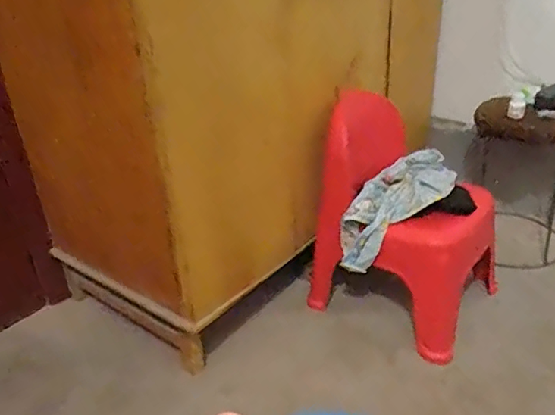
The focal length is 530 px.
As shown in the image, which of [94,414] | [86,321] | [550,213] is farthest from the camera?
[550,213]

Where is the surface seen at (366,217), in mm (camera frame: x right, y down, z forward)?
(206, 24, 1214)

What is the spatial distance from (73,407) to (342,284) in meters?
0.68

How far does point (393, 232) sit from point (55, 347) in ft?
2.78

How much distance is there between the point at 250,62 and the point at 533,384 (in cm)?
89.8

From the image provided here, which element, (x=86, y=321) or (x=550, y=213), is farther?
(x=550, y=213)

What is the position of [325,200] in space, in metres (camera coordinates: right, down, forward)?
(0.121, -0.018, 1.325)

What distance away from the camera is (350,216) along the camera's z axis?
3.931 feet

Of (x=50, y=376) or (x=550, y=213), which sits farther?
(x=550, y=213)

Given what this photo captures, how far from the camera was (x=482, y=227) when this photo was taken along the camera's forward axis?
1265 mm

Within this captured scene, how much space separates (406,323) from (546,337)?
0.30m

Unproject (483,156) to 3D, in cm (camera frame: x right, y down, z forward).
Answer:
(59.3, -14.7, 151.2)

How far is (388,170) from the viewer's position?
136.4cm

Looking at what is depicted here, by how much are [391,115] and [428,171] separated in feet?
0.59

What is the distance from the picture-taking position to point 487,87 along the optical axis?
5.788ft

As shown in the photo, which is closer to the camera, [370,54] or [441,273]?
[441,273]

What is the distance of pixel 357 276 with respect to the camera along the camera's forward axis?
4.133ft

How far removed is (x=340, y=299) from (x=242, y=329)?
253 millimetres

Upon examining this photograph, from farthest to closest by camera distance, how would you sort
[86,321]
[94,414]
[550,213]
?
[550,213] → [86,321] → [94,414]

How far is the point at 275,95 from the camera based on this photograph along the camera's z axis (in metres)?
1.27

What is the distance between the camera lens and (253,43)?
3.674 feet

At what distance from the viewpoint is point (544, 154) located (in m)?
1.49

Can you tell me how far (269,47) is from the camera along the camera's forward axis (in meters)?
1.17
